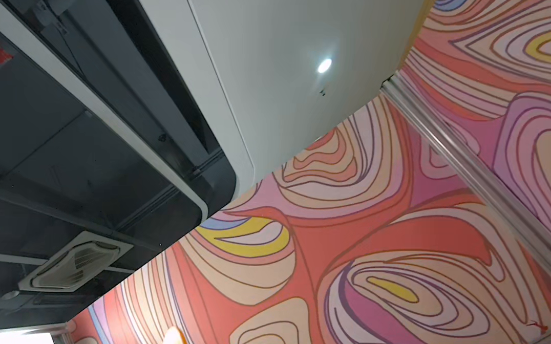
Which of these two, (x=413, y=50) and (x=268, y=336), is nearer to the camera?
(x=268, y=336)

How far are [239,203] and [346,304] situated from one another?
1.070 feet

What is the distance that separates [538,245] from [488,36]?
1.285ft

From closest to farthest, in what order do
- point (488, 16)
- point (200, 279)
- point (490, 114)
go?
point (488, 16) < point (490, 114) < point (200, 279)

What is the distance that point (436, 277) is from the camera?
80.5 centimetres

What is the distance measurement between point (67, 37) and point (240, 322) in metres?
2.033

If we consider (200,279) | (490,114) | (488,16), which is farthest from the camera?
(200,279)

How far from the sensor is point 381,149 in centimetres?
89.2

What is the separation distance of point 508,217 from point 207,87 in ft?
6.273

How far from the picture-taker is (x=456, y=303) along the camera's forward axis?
0.789m

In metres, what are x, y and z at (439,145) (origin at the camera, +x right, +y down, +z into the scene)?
(0.338, -0.047, 0.873)

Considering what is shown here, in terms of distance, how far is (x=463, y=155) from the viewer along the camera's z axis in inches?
33.69

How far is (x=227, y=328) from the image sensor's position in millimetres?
785

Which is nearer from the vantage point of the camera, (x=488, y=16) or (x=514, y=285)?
(x=488, y=16)

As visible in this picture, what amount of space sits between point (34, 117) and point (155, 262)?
2347mm

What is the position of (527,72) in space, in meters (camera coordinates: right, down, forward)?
(0.368, -0.136, 0.664)

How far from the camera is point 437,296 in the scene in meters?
0.794

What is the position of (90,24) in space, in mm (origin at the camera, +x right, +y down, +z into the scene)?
(-1146, -861, 2020)

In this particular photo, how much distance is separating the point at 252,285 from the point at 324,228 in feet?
0.689

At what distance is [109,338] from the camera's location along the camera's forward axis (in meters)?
0.786

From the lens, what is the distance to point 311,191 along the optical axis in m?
0.873

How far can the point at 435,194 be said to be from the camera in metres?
0.858

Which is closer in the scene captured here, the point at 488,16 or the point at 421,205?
the point at 488,16
